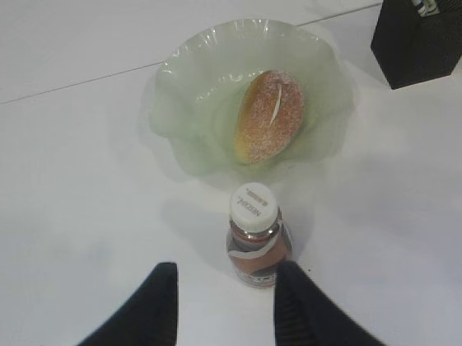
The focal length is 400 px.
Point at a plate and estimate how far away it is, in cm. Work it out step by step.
Pixel: (202, 82)
Edges: (154, 91), (352, 106)
Apparent span = sqrt((352 - 154)^2 + (106 - 91)^2) = 199 px
Physical span ≈ 23.1 cm
Depth = focal length * physical span / apparent span = 400 * 23.1 / 199 = 46.4 cm
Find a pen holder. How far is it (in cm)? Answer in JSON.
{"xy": [417, 49], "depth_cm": 42.1}
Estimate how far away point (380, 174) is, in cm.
43.6
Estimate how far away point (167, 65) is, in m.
0.469
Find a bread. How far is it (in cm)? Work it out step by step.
Pixel: (271, 111)
Edges: (262, 160), (279, 71)
Apparent span = sqrt((279 - 262)^2 + (160 - 71)^2) = 91 px
Physical span ≈ 9.9 cm
Depth = focal length * physical span / apparent span = 400 * 9.9 / 91 = 43.5 cm
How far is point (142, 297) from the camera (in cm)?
9.5
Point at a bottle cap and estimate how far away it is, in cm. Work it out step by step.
Pixel: (253, 203)
Edges: (236, 190), (271, 225)
Apparent span = sqrt((271 - 236)^2 + (225 - 190)^2) = 49 px
Physical span ≈ 3.3 cm
Depth = focal length * physical span / apparent span = 400 * 3.3 / 49 = 26.9 cm
